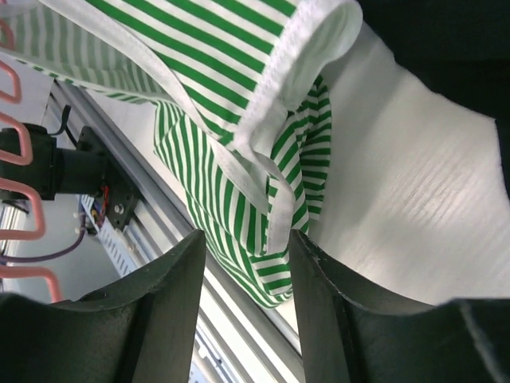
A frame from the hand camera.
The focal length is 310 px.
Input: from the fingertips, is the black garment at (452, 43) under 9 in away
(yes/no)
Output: Yes.
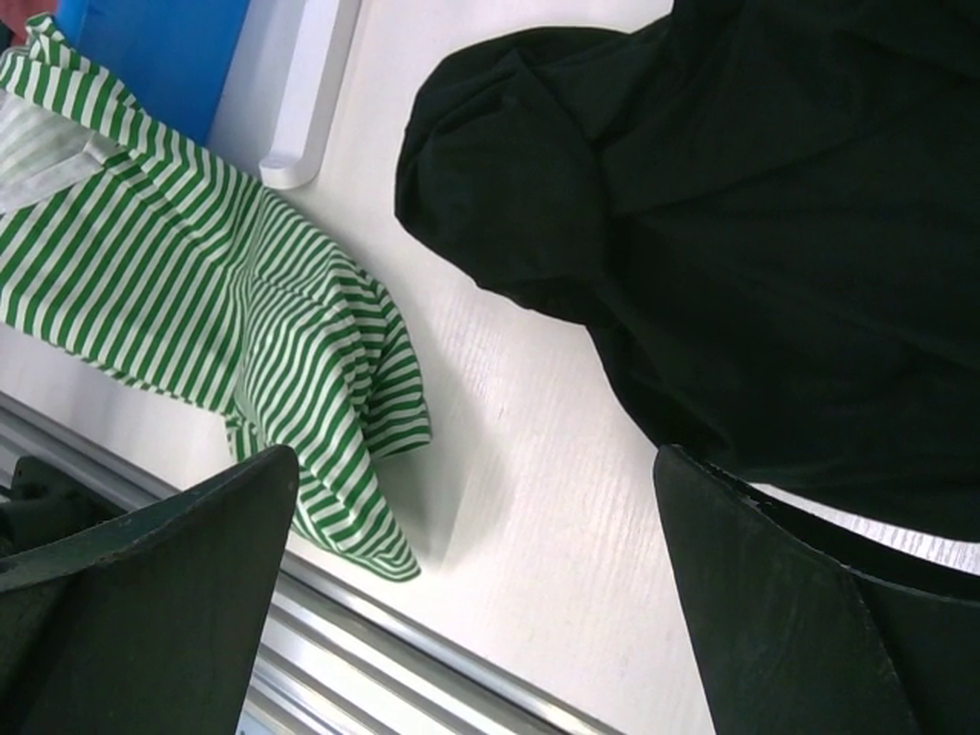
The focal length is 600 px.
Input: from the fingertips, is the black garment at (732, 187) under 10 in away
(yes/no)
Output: Yes.
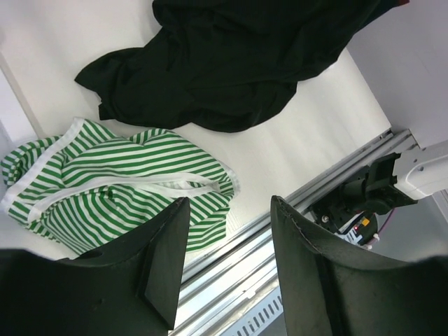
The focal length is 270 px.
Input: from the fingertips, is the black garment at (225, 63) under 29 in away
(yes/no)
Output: Yes.
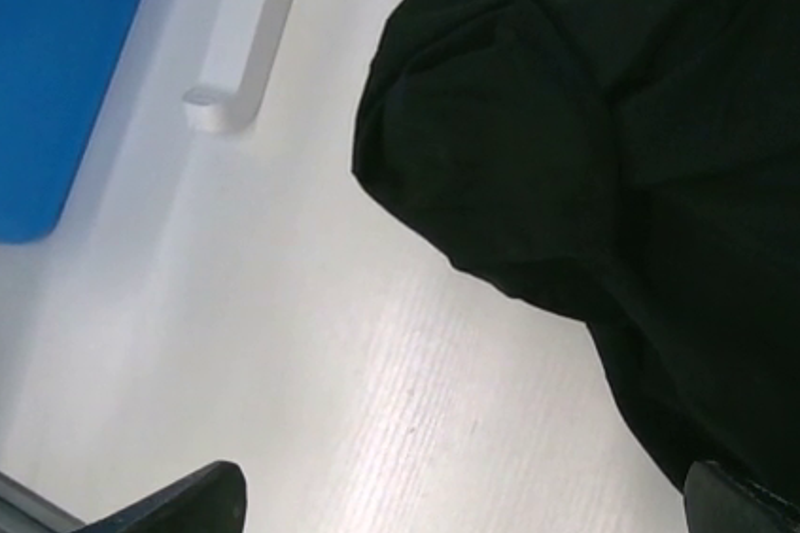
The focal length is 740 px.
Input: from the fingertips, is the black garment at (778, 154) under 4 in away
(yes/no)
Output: No.
